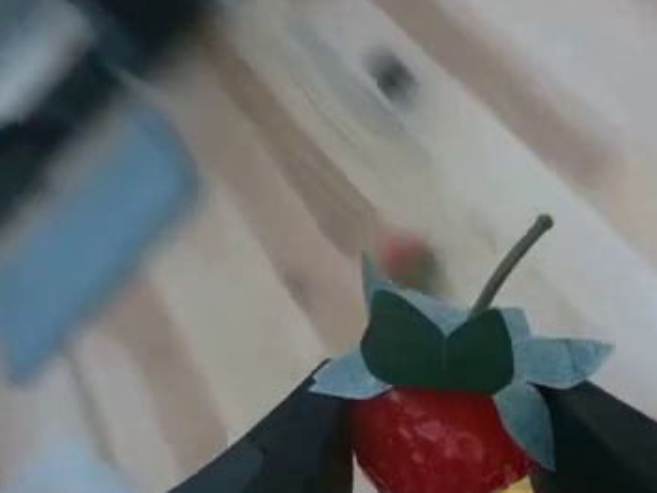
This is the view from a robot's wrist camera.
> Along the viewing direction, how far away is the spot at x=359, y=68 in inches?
17.6
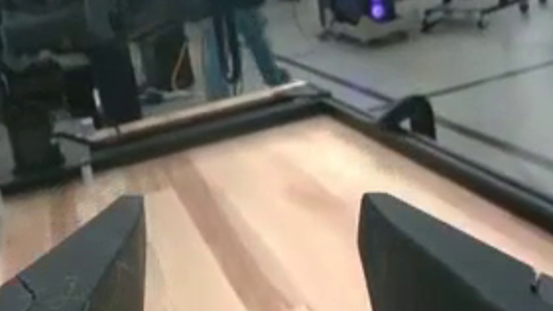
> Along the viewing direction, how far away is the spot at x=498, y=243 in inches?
19.4
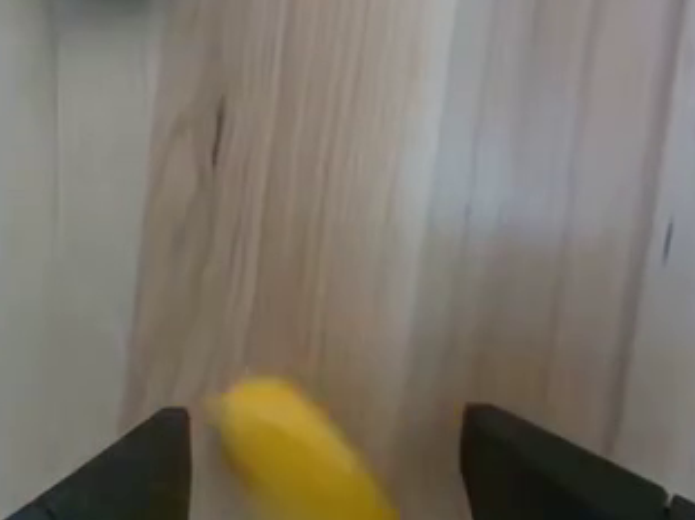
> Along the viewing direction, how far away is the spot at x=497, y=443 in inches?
3.7
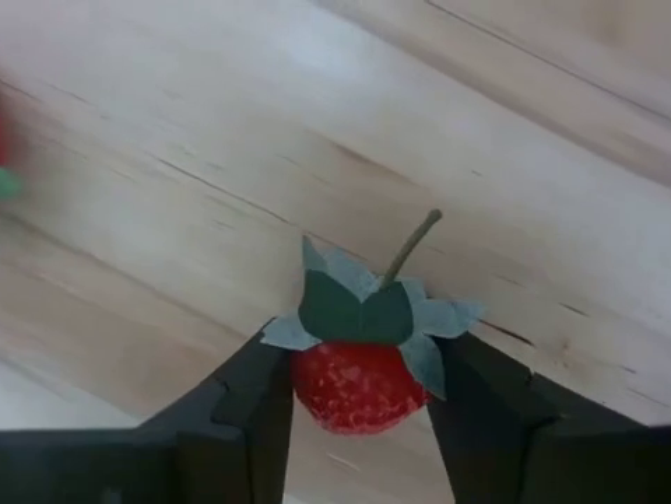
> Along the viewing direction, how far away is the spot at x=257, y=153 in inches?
4.2
